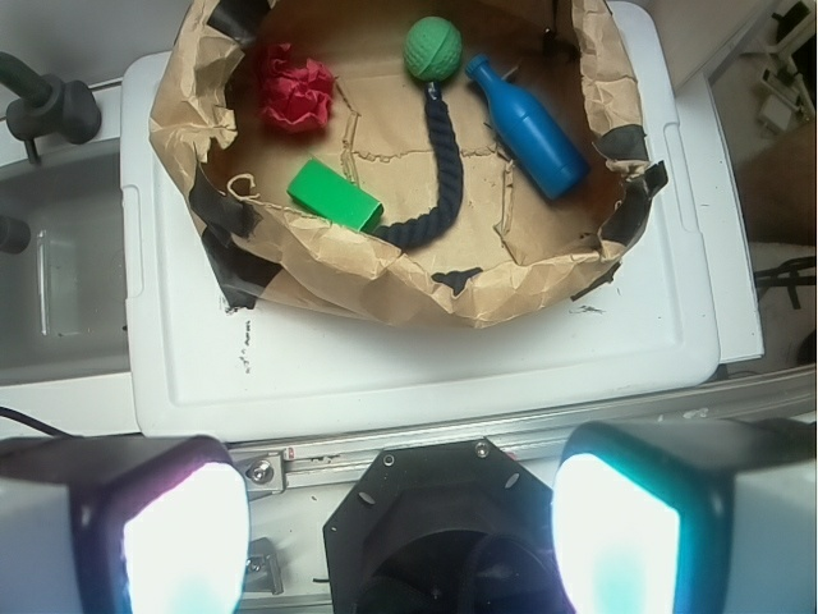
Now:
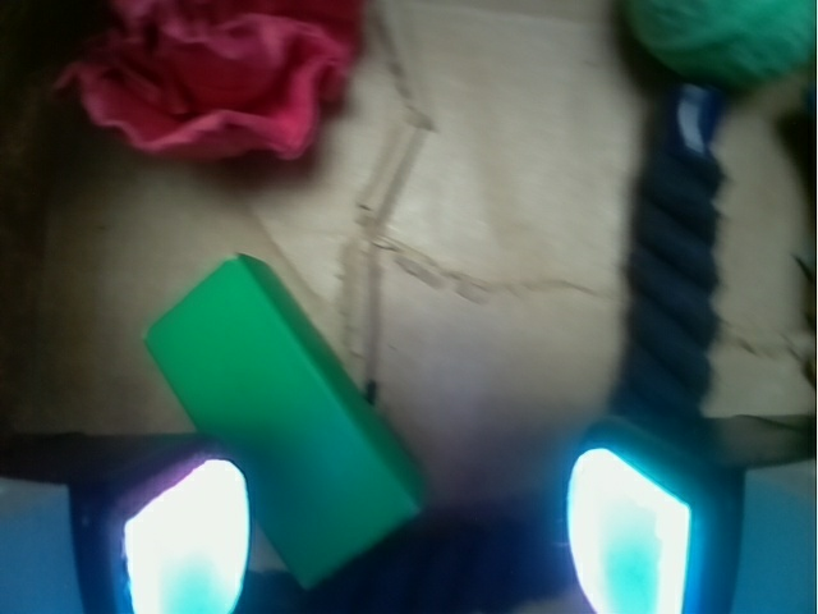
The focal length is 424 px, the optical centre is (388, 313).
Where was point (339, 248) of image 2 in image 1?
[339, 156]
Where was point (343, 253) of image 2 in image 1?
[341, 157]
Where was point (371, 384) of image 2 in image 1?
[359, 189]
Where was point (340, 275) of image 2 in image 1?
[341, 163]
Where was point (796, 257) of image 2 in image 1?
[484, 123]
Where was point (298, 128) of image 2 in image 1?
[323, 116]
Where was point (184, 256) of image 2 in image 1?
[287, 171]
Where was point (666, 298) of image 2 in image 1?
[441, 143]
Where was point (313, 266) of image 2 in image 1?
[332, 163]
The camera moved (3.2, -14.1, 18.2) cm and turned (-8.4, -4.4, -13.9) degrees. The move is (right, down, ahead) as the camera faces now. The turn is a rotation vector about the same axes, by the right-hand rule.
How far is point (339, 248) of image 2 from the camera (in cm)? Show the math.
Same point in image 1: (339, 156)
Lens distortion: small
Corrected for the turn = (339, 156) rotated by (8.4, 4.4, 13.9) degrees = (419, 78)
Disparity in y = 78 − 248 = -170 px
Pixels from centre = 78 − 313 = -235 px
Depth = (focal length × move down − pixels from centre × move ahead) ÷ disparity = (424 × (-14.1) − (-235) × 18.2) ÷ (-170) = (-5978.4 − (-4277)) ÷ (-170) = -1701.4 ÷ (-170) = 10.0 cm
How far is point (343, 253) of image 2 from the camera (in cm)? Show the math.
Same point in image 1: (341, 157)
Lens distortion: small
Corrected for the turn = (341, 157) rotated by (8.4, 4.4, 13.9) degrees = (421, 79)
Disparity in y = 79 − 253 = -174 px
Pixels from centre = 79 − 313 = -234 px
Depth = (focal length × move down − pixels from centre × move ahead) ÷ disparity = (424 × (-14.1) − (-234) × 18.2) ÷ (-174) = (-5978.4 − (-4258.8)) ÷ (-174) = -1719.6 ÷ (-174) = 9.9 cm
